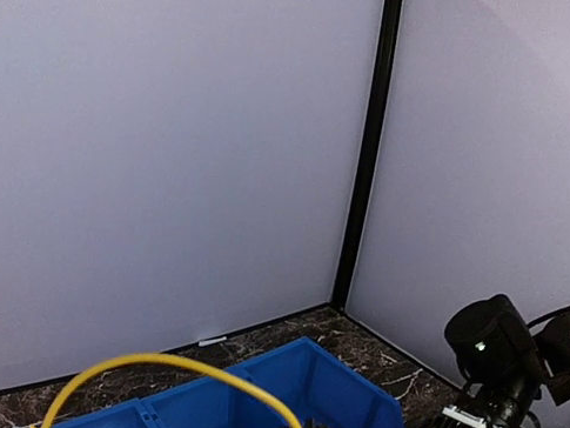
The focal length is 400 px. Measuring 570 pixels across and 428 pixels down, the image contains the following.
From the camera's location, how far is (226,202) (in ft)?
2.46

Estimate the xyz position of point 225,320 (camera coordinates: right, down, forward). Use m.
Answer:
(-0.129, 0.227, 0.840)

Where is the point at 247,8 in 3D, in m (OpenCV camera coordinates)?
(-0.066, -0.356, 0.639)

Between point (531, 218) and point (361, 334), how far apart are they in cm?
45.3

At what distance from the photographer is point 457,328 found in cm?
33.3

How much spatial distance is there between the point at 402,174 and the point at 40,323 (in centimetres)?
79.3

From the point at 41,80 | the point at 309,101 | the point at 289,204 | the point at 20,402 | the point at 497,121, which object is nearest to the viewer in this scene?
the point at 41,80

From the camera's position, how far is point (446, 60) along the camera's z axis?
29.74 inches

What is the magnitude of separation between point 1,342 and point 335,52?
32.94 inches

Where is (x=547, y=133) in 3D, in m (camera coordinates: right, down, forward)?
(0.466, -0.148, 0.606)

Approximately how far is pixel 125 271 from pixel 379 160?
0.62m

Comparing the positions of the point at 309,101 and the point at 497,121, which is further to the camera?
the point at 309,101

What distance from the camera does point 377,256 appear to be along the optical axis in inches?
38.14

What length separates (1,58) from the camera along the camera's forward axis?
0.43 meters

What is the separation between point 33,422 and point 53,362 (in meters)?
0.13

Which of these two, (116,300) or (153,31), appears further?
(116,300)

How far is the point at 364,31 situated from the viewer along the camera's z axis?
82.1 cm

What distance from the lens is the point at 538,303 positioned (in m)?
0.64

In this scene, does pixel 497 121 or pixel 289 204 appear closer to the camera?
pixel 497 121

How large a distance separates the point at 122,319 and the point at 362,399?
1.445 feet

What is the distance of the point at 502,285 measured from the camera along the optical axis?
0.71m

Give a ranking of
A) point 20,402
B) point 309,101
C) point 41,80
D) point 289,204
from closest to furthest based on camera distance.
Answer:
point 41,80
point 20,402
point 309,101
point 289,204

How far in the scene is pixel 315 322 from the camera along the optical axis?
908 mm
